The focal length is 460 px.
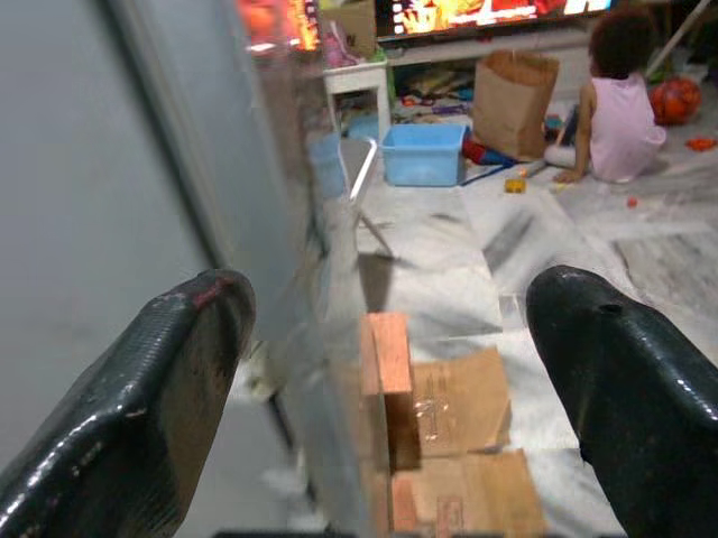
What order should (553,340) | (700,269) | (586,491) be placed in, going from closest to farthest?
(553,340), (586,491), (700,269)

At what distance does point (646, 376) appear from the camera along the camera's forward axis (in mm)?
65

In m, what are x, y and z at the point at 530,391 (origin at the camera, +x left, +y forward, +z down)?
(-0.354, 0.966, 0.262)

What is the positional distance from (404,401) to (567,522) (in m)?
0.34

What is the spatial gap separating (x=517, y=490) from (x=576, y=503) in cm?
9.6

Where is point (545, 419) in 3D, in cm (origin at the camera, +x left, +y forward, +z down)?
(-36.7, 91.3, 30.4)

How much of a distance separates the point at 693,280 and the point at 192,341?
4.592 ft

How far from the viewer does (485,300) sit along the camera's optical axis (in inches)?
46.83

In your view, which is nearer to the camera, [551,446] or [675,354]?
[675,354]

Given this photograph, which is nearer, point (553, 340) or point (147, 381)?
point (147, 381)

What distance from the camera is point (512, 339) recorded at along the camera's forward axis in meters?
1.08

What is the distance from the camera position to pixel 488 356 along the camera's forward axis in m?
1.00

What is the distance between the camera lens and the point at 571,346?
86mm

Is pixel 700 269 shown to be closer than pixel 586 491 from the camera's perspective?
No

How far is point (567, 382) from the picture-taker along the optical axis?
89 millimetres

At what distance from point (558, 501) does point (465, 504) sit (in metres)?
0.16

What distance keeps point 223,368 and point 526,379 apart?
3.304 feet

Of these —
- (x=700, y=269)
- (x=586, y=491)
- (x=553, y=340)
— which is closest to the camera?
(x=553, y=340)

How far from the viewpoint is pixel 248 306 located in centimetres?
10.1

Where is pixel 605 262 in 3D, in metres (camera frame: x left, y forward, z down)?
(-0.667, 1.253, -0.014)

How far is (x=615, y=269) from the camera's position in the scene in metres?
1.23

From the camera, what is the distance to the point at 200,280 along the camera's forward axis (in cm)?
8.6

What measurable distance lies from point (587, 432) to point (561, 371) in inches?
0.49
